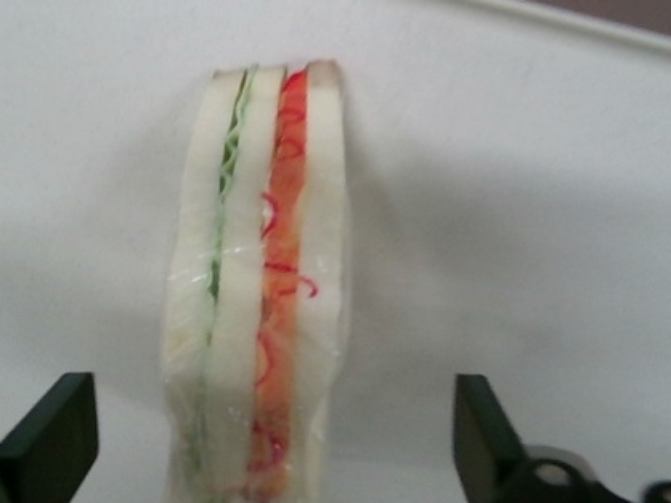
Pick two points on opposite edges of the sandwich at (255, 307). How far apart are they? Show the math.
Actual size ≈ 5.1 cm
Opposite edges: (165, 307), (348, 309)
Size in pixels = √((348 - 165)² + (309 - 307)²) = 183 px
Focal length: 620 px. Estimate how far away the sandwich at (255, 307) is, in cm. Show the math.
Depth = focal length · actual size / size in pixels = 620 · 5.1 / 183 = 17.3 cm
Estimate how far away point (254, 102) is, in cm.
21.5
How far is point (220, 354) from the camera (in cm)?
16.3
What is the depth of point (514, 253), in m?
0.237
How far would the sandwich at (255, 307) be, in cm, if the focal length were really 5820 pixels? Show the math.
Depth = focal length · actual size / size in pixels = 5820 · 5.1 / 183 = 162.2 cm
